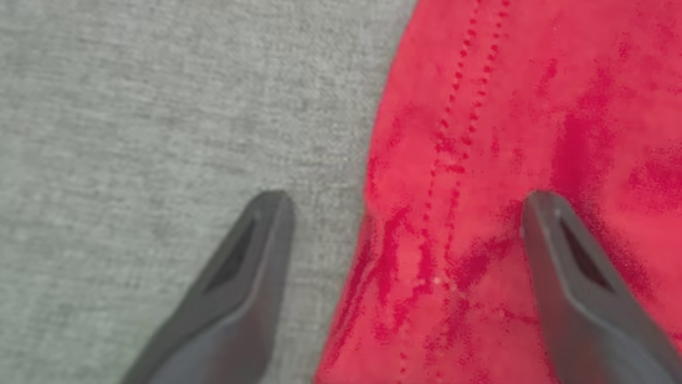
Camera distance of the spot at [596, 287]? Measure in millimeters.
Somewhere near 79 millimeters.

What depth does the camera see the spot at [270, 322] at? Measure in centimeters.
Estimated at 9.0 centimeters.

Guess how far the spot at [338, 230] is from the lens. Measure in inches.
Approximately 4.1 inches.

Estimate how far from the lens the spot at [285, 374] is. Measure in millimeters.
Roughly 93 millimeters.

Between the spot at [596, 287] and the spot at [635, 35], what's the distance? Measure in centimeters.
It comes to 5.1 centimeters.

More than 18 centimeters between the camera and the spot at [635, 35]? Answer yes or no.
no

